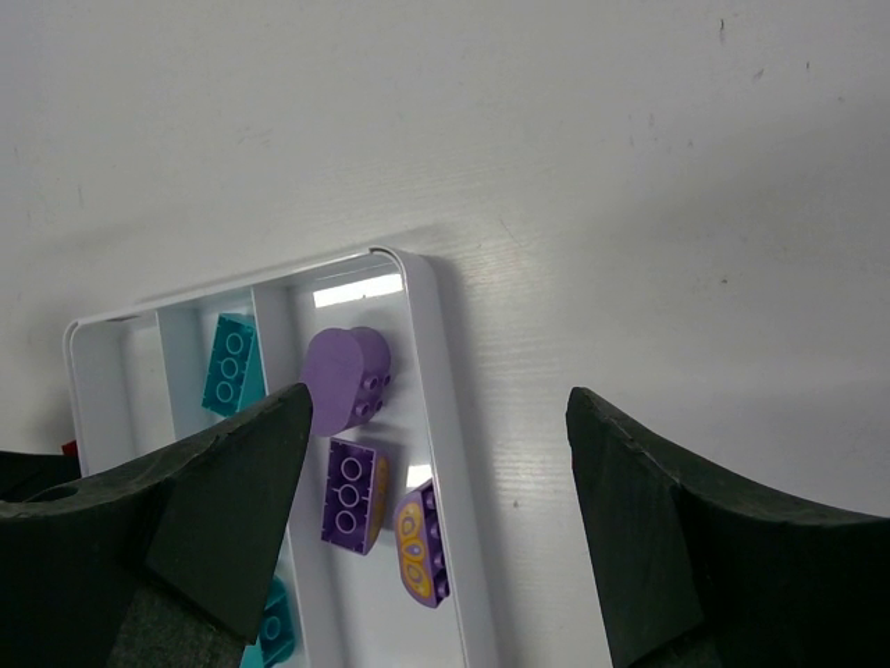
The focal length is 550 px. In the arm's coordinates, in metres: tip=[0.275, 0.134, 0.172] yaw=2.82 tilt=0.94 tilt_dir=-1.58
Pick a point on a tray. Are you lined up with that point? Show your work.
Tray: at (424, 320)
Going straight down, the gripper lands at: (563, 364)
Error right in the image ≈ -0.069 m
Error up in the image ≈ 0.023 m
Image right, in the arm's axes = (cos(yaw), sin(yaw)) = (cos(2.82), sin(2.82)) = (-0.949, 0.316)
Image up, in the arm's axes = (-sin(yaw), cos(yaw)) = (-0.316, -0.949)
Move = error right × image right + error up × image up = -0.069 × (-0.949, 0.316) + 0.023 × (-0.316, -0.949) = (0.058, -0.044) m
New position = tip + move = (0.275, 0.134) + (0.058, -0.044) = (0.333, 0.090) m
Distance to move = √(0.058² + (-0.044)²) = 0.073 m
Lined up (within 0.02 m)? 0.073 ≥ 0.02, so no
